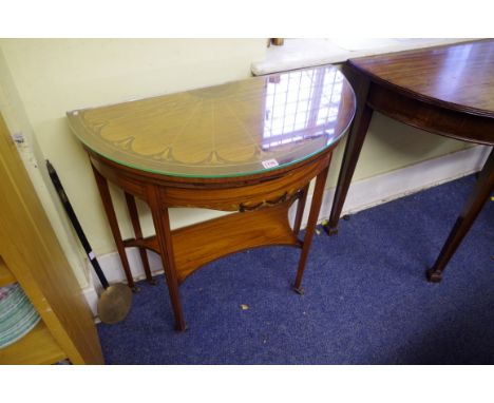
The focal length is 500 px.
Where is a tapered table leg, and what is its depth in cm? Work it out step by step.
Location: (166, 253)
Endpoints: (153, 186), (182, 330)
Apparent size = sqrt((182 - 153)^2 + (330 - 186)^2) = 147 px
Actual size: about 48.5 cm
Depth = focal length * actual size / apparent size = 500 * 48.5 / 147 = 165.0 cm
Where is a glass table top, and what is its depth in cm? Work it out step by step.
Location: (223, 125)
Endpoints: (81, 141), (354, 110)
Apparent size = sqrt((354 - 81)^2 + (141 - 110)^2) = 275 px
Actual size: about 88.9 cm
Depth = focal length * actual size / apparent size = 500 * 88.9 / 275 = 161.6 cm
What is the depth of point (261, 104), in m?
1.725
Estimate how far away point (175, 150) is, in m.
1.517
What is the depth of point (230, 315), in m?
2.197
